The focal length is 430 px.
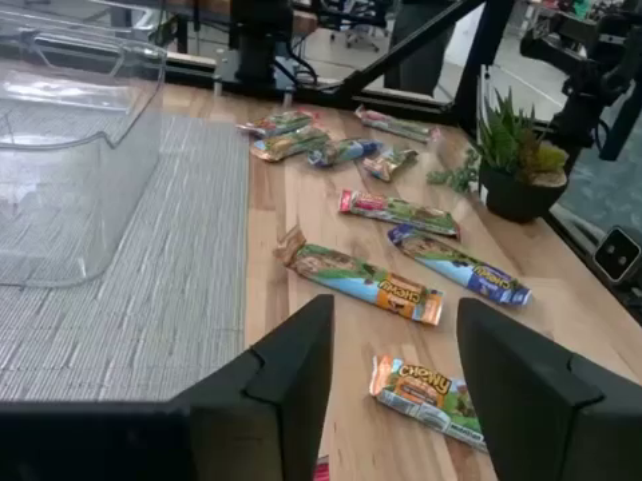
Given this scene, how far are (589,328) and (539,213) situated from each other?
0.17 m

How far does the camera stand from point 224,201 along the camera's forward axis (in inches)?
17.18

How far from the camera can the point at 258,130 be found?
586mm

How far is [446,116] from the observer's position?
0.78 metres

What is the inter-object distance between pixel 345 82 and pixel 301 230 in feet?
1.35

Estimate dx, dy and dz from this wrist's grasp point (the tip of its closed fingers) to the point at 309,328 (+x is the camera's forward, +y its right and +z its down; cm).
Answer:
(-2.2, -2.3, -0.3)

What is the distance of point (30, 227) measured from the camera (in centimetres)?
28.7

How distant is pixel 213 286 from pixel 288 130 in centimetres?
33.6

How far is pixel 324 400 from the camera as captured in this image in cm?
9.2

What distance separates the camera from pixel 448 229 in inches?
17.50

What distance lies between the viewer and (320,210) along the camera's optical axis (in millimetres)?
451

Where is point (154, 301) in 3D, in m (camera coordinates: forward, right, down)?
(0.313, -0.115, 0.043)

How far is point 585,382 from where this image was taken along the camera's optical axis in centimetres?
6.1

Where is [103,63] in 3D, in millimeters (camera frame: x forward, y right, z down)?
(538, -255, -209)

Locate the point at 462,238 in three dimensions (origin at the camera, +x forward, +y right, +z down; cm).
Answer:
(44.8, 15.0, -0.2)

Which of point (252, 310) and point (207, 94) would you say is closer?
point (252, 310)

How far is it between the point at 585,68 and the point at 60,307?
0.87 m

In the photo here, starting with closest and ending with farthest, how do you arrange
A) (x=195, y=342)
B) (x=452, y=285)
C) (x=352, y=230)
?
(x=195, y=342) < (x=452, y=285) < (x=352, y=230)

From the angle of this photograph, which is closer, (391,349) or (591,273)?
(391,349)

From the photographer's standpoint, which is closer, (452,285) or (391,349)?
(391,349)

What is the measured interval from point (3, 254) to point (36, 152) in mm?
104

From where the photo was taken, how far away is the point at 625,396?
2.24 inches

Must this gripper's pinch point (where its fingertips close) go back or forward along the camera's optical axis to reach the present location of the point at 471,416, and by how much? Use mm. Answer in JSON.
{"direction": "forward", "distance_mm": 144}

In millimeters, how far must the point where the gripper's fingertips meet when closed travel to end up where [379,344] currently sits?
210

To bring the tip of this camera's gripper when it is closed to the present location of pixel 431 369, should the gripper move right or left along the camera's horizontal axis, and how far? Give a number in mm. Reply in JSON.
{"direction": "right", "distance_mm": 56}

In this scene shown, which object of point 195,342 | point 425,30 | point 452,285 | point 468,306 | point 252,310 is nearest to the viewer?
point 468,306

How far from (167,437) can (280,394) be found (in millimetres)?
27
